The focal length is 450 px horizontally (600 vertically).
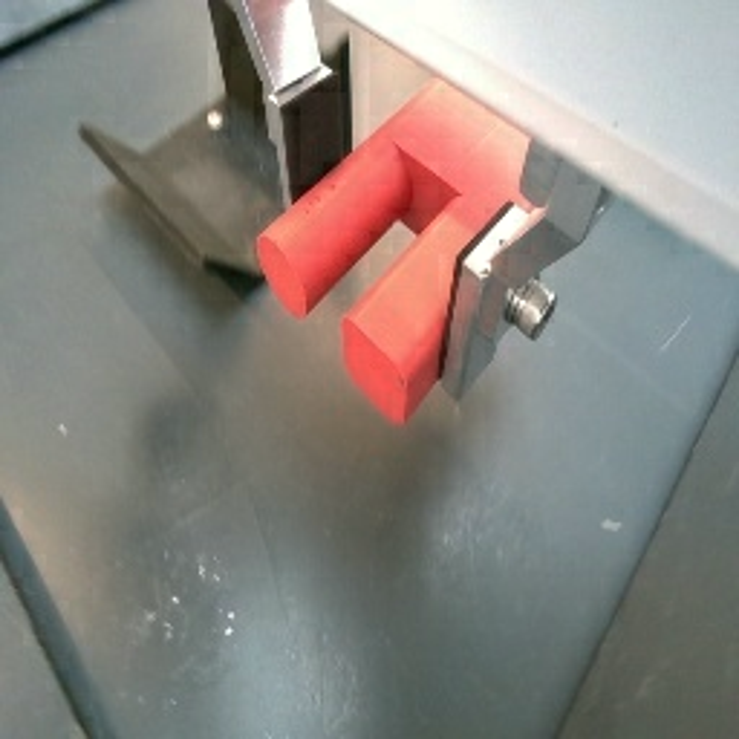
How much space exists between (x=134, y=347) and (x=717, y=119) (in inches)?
9.63

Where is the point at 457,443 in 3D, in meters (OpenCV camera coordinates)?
(0.045, 0.026, 0.211)

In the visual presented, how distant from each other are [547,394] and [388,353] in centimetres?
13.3

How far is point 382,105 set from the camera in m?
0.323

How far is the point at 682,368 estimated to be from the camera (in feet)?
0.742

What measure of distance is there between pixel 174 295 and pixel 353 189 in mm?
145

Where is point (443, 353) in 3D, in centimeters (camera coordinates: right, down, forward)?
(2.3, -0.3, 12.8)

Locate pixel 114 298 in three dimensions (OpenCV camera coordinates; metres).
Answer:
(-0.138, -0.030, 0.250)

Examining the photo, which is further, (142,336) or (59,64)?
(59,64)

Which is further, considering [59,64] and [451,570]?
[59,64]

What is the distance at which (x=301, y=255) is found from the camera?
139 millimetres

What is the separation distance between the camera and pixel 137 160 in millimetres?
270

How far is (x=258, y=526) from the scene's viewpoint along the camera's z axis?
19.5 centimetres

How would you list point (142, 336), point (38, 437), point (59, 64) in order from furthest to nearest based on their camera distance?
point (59, 64)
point (142, 336)
point (38, 437)

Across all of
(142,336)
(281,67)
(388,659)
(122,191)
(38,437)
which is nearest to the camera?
(281,67)

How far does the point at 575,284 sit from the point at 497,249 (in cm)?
17.1

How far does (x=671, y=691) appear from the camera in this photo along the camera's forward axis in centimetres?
14.3

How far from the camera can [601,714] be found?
5.94 inches

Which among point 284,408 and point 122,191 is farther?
point 122,191

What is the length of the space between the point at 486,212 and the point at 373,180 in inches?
1.51

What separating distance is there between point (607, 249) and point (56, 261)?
324 mm

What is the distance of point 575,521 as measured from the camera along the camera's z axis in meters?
0.194

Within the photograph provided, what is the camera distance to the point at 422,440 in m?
0.212
